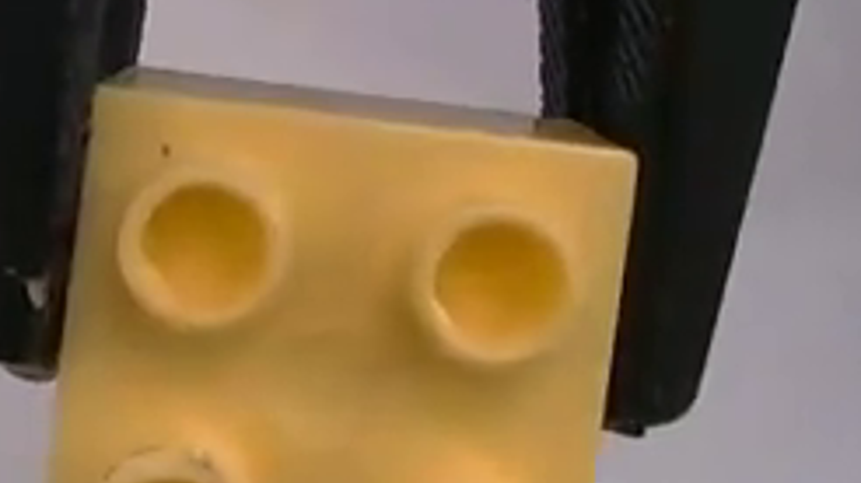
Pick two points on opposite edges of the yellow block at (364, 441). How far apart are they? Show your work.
Physical span ~ 3.1 cm
Endpoints: (56, 402), (594, 471)
Span in the image = sqrt((594 - 56)**2 + (471 - 402)**2) = 542 px
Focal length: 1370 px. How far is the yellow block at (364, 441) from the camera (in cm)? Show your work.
Depth = focal length * physical span / span in the image = 1370 * 3.1 / 542 = 7.8 cm
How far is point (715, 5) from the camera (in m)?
0.08
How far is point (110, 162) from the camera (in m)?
0.08
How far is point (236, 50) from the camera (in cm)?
44.3
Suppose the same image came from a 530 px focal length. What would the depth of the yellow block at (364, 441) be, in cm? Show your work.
Depth = focal length * physical span / span in the image = 530 * 3.1 / 542 = 3.0 cm
